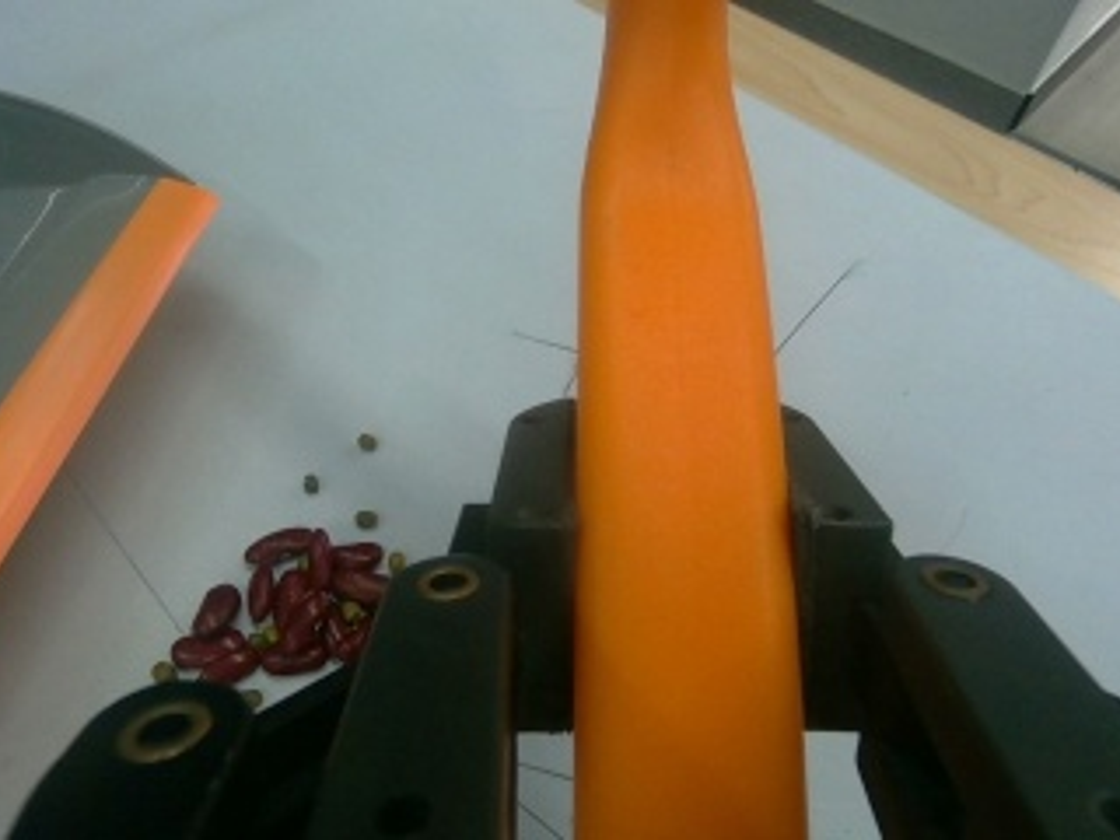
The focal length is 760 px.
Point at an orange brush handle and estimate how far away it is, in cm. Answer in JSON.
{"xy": [687, 715], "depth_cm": 7.2}
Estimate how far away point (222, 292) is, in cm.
24.7
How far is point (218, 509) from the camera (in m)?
0.203
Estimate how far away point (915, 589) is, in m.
0.070
